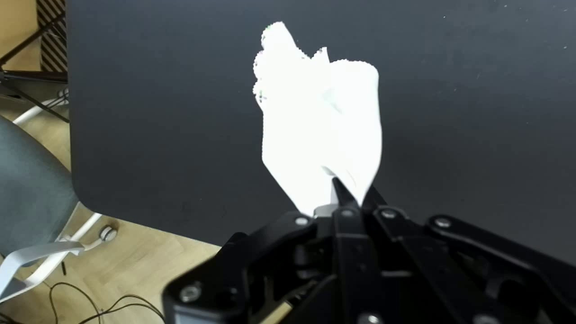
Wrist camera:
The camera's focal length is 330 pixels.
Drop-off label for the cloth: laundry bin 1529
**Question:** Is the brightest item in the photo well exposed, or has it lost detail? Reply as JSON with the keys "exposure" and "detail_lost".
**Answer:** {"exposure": "overexposed", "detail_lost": true}

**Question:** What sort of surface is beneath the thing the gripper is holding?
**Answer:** A dark, flat tabletop

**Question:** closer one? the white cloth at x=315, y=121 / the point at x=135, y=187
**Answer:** the white cloth at x=315, y=121

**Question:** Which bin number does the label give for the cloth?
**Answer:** The label says the cloth goes in laundry bin 1529.

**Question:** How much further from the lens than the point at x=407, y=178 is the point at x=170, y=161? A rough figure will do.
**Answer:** 8 centimetres

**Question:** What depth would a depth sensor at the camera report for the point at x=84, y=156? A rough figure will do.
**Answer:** 58 centimetres

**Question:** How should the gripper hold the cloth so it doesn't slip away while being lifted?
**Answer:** Pinch the fabric firmly, lift slowly

